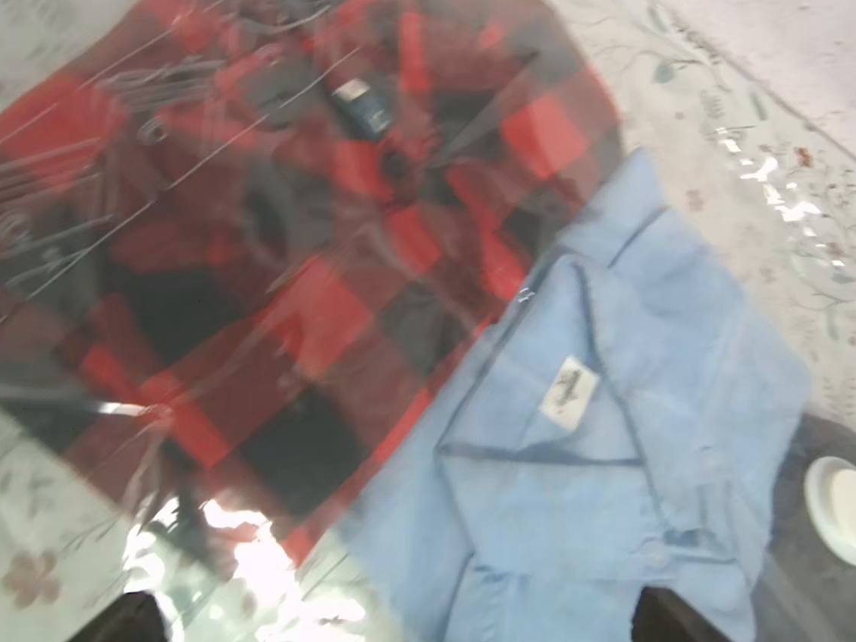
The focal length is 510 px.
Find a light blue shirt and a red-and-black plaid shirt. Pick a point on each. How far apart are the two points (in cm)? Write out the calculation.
Light blue shirt: pixel (514, 527), depth ~ 23.9 cm
Red-and-black plaid shirt: pixel (236, 233), depth ~ 22.4 cm
Difference in the image plane ~ 17.8 cm
Depth difference = 23.9 - 22.4 = 1.5 cm
Total distance = sqrt(difference in the image plane**2 + depth difference**2) = sqrt(17.8**2 + 1.5**2) = 17.9 cm
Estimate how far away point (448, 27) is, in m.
0.288
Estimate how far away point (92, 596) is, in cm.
18.3
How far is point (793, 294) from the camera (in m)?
0.345
